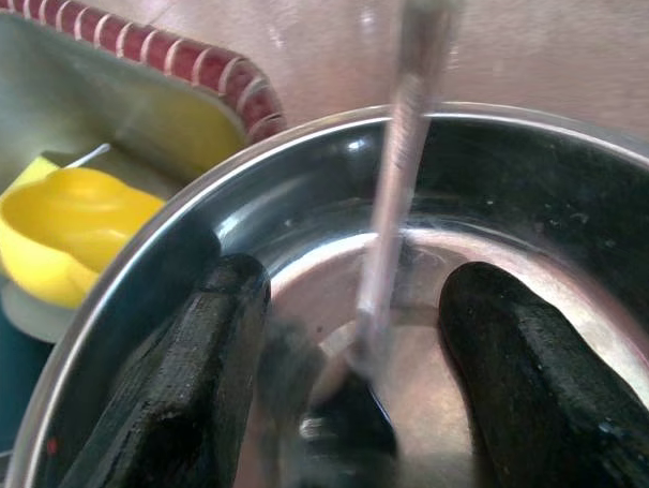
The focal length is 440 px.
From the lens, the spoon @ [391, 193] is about 12.0cm away.
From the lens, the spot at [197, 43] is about 20.0cm away.
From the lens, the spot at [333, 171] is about 12.3cm away.
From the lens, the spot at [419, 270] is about 11.8cm away.
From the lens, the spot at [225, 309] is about 7.4cm away.
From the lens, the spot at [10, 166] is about 35.6cm away.
